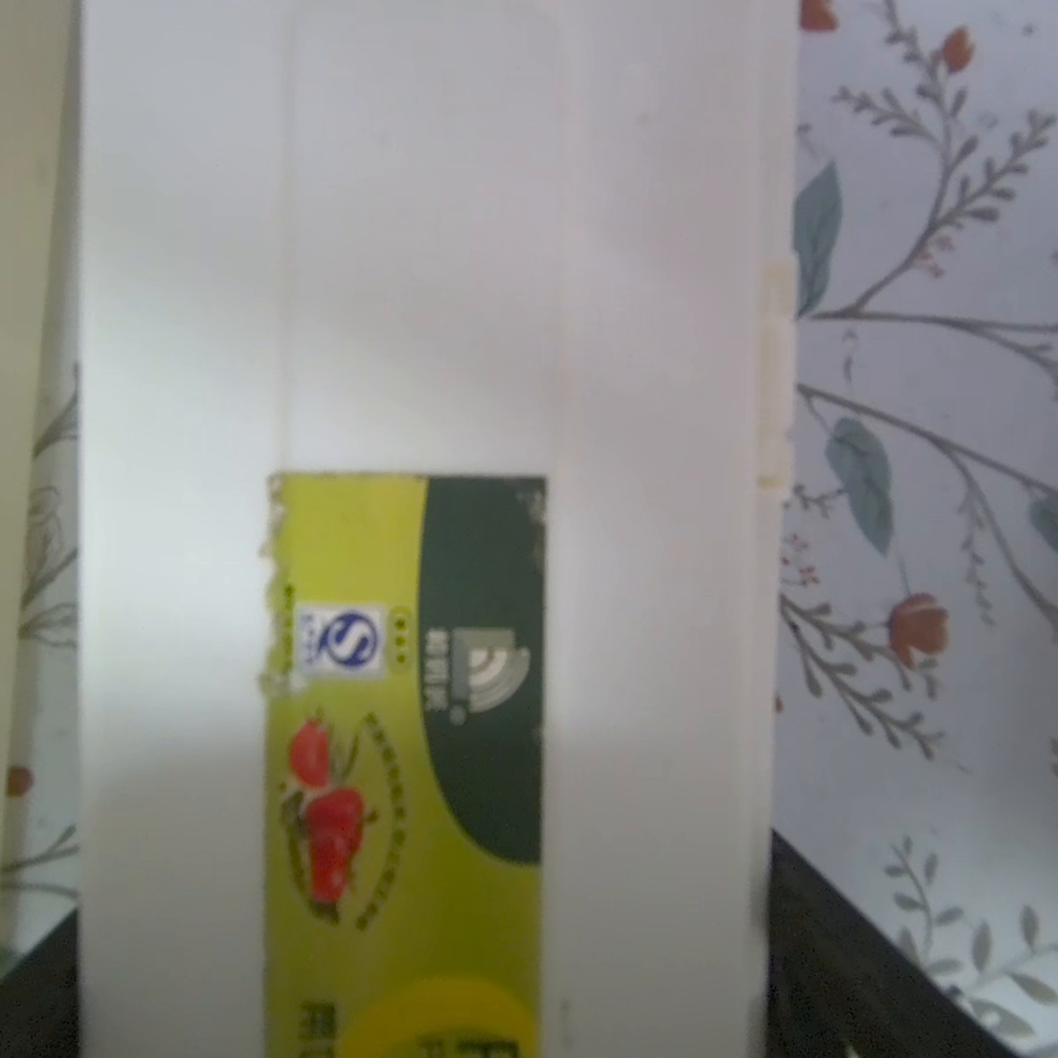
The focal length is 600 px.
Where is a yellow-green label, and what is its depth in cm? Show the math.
Location: (407, 586)
Endpoints: (267, 771), (540, 774)
Span in pixels = sqrt((540 - 267)^2 + (774 - 771)^2) = 273 px
Physical span ≈ 2.8 cm
Depth = focal length * physical span / span in pixels = 600 * 2.8 / 273 = 6.2 cm
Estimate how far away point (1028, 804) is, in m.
0.110
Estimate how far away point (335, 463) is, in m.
0.061
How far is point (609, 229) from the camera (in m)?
0.062
